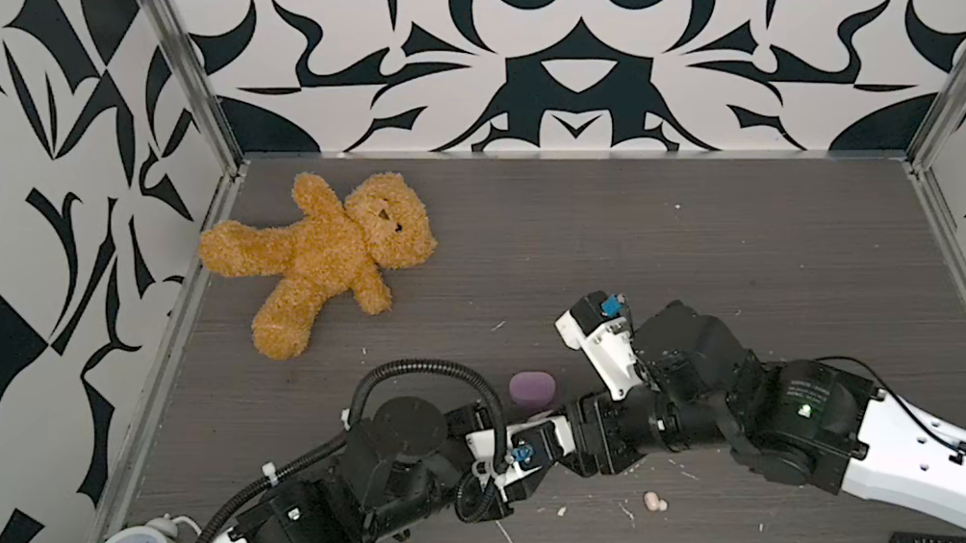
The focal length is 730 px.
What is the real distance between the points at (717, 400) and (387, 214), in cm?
63.0
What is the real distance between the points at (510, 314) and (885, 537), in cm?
54.1
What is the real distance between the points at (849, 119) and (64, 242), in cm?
115.7
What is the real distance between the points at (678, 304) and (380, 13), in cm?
72.6
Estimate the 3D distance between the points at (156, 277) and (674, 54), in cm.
84.8
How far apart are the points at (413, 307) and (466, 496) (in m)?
0.481
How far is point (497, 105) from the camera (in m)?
1.212
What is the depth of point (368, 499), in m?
0.546
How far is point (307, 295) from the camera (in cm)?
99.1
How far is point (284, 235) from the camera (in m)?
1.001
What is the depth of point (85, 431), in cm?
90.9
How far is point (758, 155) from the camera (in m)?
1.279
